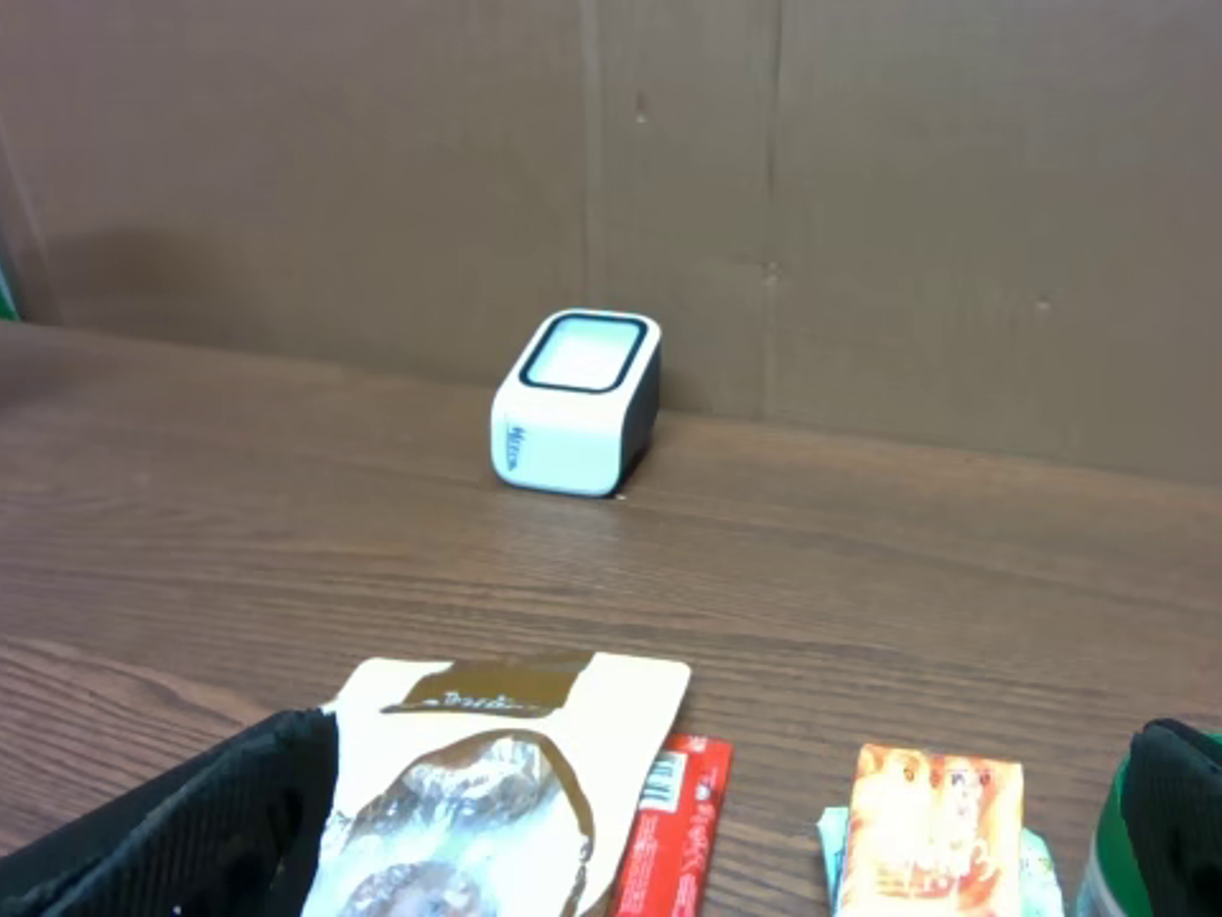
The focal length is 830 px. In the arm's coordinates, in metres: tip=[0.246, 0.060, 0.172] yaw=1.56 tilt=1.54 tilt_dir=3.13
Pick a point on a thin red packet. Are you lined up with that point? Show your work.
Thin red packet: pixel (693, 788)
Spot straight below the gripper: below the picture
Error right in the picture ≈ -0.011 m
Error up in the picture ≈ 0.153 m
Picture right, in the arm's axes = (cos(yaw), sin(yaw)) = (cos(1.56), sin(1.56)) = (0.011, 1.000)
Picture up, in the arm's axes = (-sin(yaw), cos(yaw)) = (-1.000, 0.011)
Move = error right × picture right + error up × picture up = -0.011 × (0.011, 1.000) + 0.153 × (-1.000, 0.011) = (-0.153, -0.009) m
Goal = tip + move = (0.246, 0.060) + (-0.153, -0.009) = (0.093, 0.051) m
Length of the move = √((-0.153)² + (-0.009)²) = 0.153 m
Lined up (within 0.02 m)? 0.153 ≥ 0.02, so no
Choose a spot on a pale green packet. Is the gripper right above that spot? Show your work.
Pale green packet: pixel (1037, 874)
Spot straight below the gripper: below the picture
Error right in the picture ≈ 0.090 m
Error up in the picture ≈ 0.090 m
Picture right, in the arm's axes = (cos(yaw), sin(yaw)) = (cos(1.56), sin(1.56)) = (0.011, 1.000)
Picture up, in the arm's axes = (-sin(yaw), cos(yaw)) = (-1.000, 0.011)
Move = error right × picture right + error up × picture up = 0.090 × (0.011, 1.000) + 0.090 × (-1.000, 0.011) = (-0.089, 0.091) m
Goal = tip + move = (0.246, 0.060) + (-0.089, 0.091) = (0.157, 0.151) m
Length of the move = √((-0.089)² + 0.091²) = 0.127 m
Lined up (within 0.02 m)? 0.127 ≥ 0.02, so no
